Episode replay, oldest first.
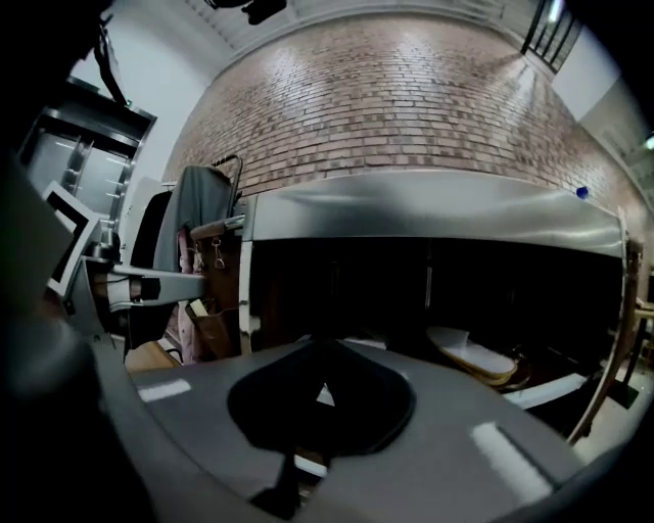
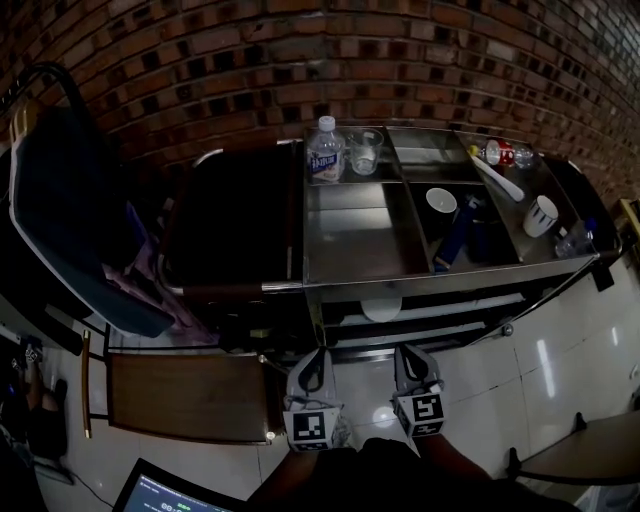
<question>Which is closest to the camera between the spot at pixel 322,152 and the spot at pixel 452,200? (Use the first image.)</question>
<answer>The spot at pixel 452,200.</answer>
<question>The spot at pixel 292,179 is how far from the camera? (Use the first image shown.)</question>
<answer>Approx. 759 millimeters.</answer>
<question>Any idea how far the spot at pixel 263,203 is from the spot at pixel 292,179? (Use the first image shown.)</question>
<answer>Approx. 647 millimeters.</answer>
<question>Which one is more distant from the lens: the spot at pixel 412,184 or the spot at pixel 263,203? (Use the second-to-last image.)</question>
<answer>The spot at pixel 263,203.</answer>
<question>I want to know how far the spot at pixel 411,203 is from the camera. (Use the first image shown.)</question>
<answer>Approx. 145 millimeters.</answer>
